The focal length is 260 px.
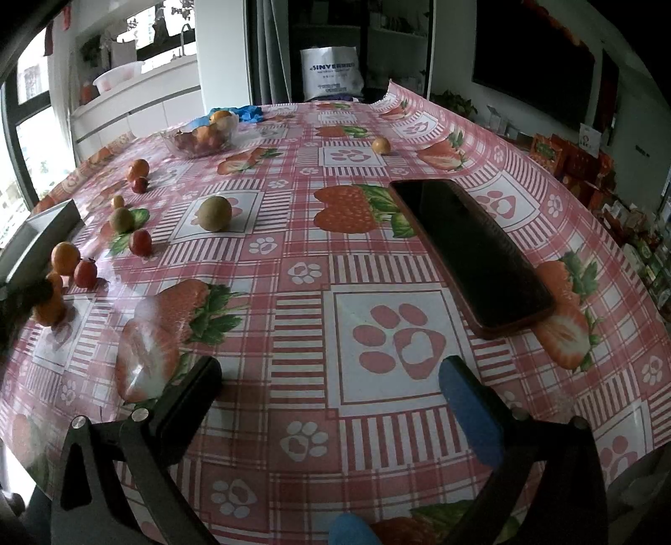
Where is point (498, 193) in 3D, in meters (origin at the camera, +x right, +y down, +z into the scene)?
(0.170, -0.094, 0.207)

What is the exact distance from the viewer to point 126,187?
28.3cm

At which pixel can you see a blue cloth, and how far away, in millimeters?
[247,113], 466 millimeters

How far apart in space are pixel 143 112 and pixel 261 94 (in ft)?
2.618

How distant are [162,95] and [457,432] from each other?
1820 mm

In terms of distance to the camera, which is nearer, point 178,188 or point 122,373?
point 122,373

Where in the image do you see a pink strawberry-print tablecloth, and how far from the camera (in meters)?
(302, 234), 0.182 meters

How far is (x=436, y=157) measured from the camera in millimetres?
288

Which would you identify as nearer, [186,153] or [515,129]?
[186,153]

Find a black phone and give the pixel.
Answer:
(469, 251)

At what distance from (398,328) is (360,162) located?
8.59 inches

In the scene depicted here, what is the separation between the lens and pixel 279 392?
0.109m

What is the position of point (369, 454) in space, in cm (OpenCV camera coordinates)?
(1.7, 6.9, 9.0)

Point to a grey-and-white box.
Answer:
(38,238)

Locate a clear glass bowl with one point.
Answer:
(201, 139)

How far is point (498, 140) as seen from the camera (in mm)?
192

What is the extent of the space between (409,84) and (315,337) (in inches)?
76.93

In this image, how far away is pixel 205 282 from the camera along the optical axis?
0.152 m

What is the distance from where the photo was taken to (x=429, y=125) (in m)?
0.343

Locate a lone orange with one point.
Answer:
(381,146)

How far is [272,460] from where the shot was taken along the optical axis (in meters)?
0.087

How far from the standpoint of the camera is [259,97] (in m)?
1.059

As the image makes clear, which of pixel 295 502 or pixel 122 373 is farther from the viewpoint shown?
pixel 122 373
